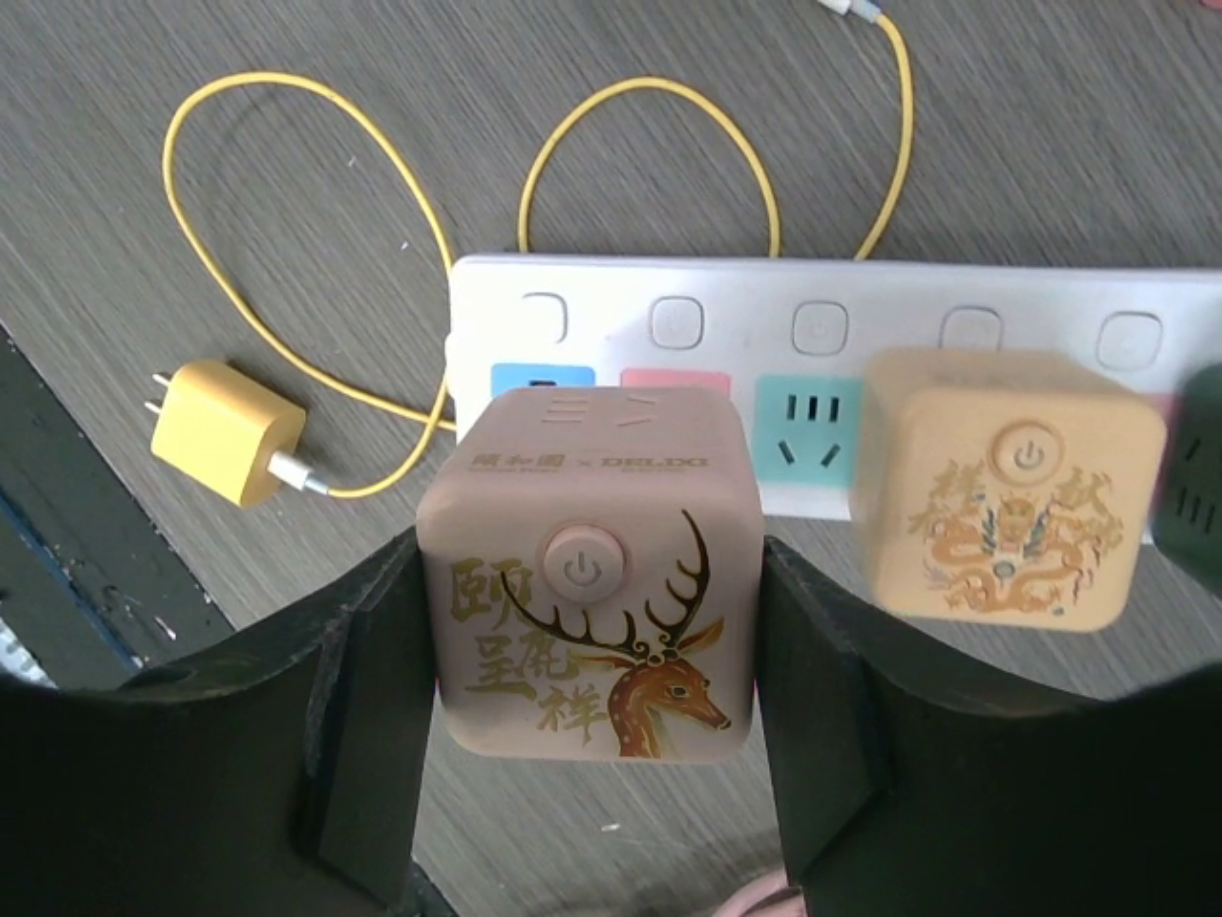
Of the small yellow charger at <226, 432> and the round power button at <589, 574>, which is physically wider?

the small yellow charger

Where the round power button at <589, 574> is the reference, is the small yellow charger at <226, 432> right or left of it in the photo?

left

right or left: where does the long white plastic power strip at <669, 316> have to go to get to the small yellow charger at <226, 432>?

left

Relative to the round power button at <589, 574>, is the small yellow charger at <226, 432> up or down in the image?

up

